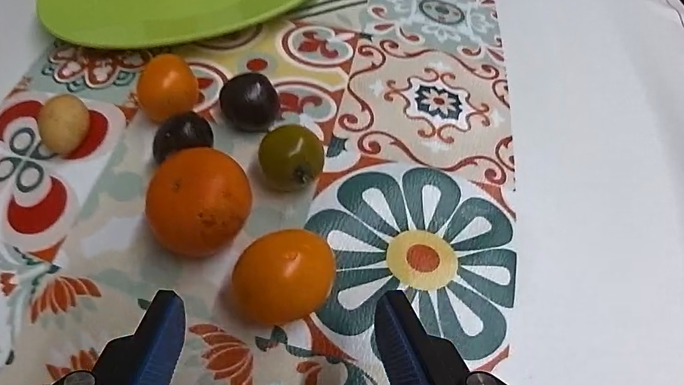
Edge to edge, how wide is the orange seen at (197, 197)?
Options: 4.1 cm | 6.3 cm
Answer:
4.1 cm
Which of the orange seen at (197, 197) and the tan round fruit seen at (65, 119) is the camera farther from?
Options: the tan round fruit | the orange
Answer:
the tan round fruit
